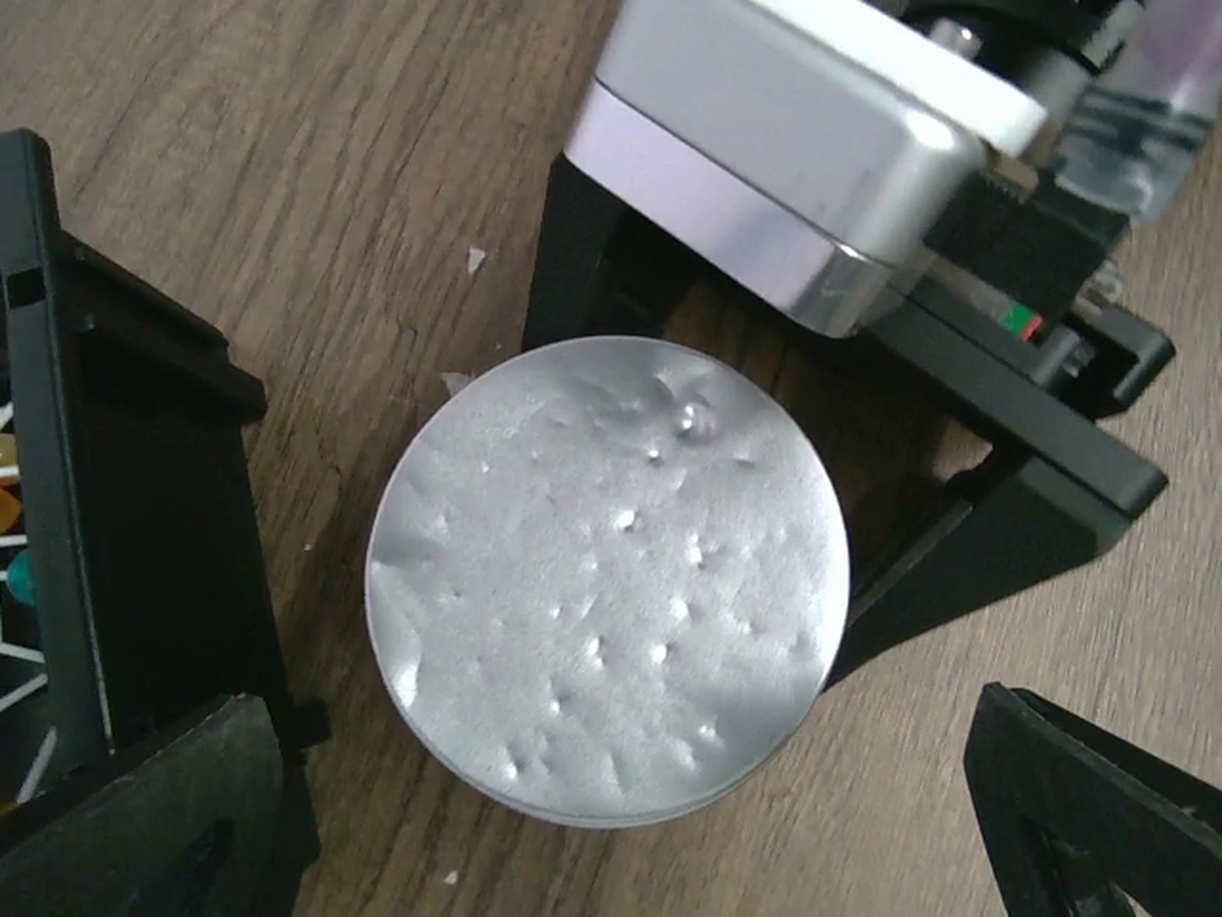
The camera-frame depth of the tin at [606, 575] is 0.127 m.
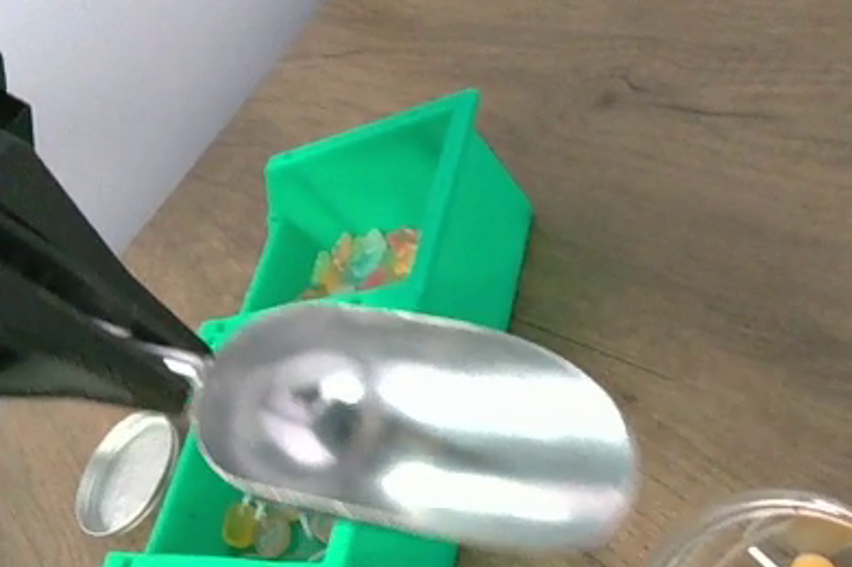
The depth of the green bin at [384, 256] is 0.488 m.
